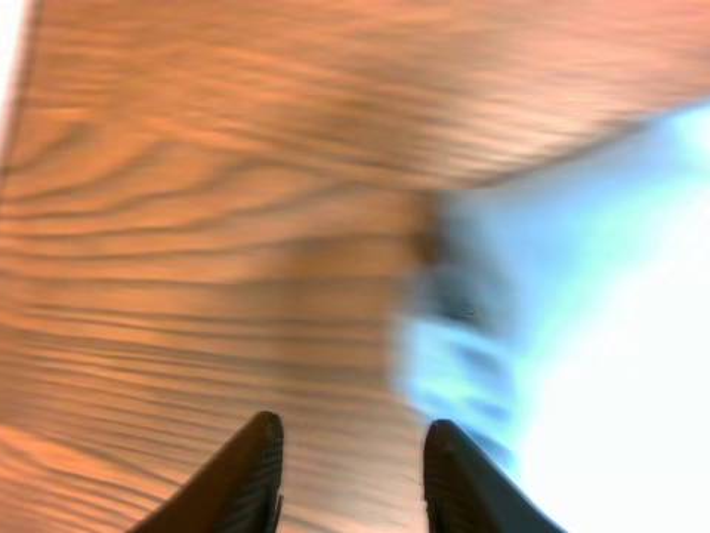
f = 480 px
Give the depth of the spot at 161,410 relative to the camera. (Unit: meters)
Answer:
0.177 meters
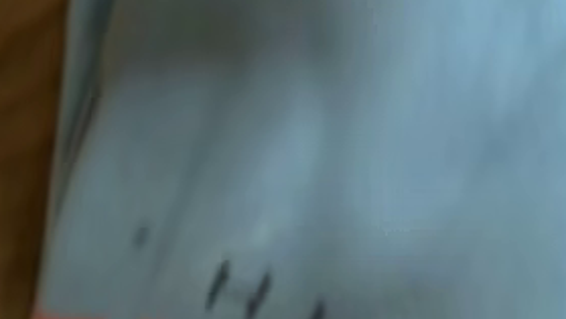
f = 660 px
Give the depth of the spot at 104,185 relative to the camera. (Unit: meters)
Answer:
0.156 meters
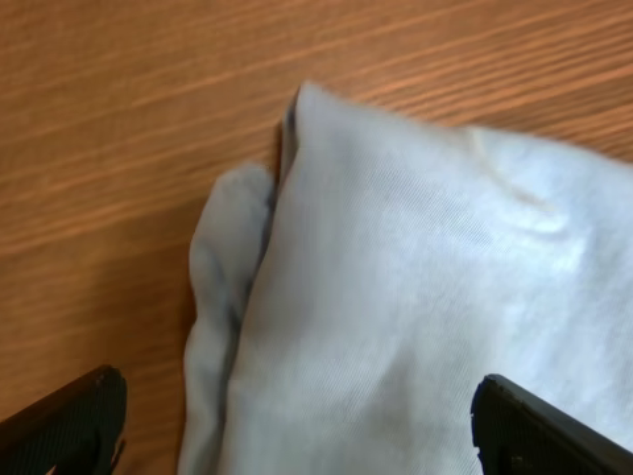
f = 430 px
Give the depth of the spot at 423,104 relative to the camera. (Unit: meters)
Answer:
0.171 meters
